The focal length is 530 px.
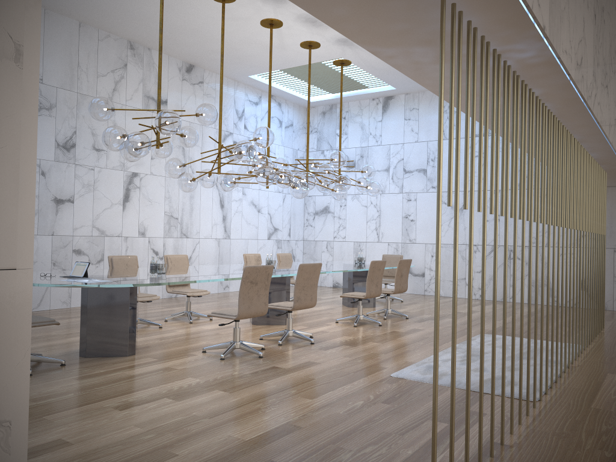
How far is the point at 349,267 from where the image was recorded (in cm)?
875

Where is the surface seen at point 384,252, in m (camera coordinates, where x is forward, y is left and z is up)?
(13.62, -1.94, -0.56)

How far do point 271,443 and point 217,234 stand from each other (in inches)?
359

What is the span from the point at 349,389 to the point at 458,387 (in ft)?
3.24

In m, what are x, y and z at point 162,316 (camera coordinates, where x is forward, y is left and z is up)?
(8.50, 2.31, -1.37)

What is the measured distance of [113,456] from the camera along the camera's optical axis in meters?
3.10

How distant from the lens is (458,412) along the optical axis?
160 inches

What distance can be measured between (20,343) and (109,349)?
17.8 feet

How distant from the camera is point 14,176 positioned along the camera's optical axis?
0.60 meters

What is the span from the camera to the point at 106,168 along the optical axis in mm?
9809

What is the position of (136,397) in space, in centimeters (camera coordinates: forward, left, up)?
(423, 136, -132)

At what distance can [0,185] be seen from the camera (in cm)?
59

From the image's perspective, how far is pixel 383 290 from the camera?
8.98m

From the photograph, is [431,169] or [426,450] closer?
[426,450]

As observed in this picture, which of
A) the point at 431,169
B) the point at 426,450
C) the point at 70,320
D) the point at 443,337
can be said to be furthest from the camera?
the point at 431,169

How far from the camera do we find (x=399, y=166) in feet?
44.1

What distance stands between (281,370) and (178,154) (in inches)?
282

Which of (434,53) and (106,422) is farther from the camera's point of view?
(106,422)

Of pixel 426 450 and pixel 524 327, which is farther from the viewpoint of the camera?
pixel 524 327

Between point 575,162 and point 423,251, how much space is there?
7367mm

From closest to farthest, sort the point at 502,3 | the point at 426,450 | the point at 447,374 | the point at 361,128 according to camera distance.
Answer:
the point at 502,3 < the point at 426,450 < the point at 447,374 < the point at 361,128

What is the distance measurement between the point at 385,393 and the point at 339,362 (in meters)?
1.14

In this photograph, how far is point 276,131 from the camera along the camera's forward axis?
1397 centimetres
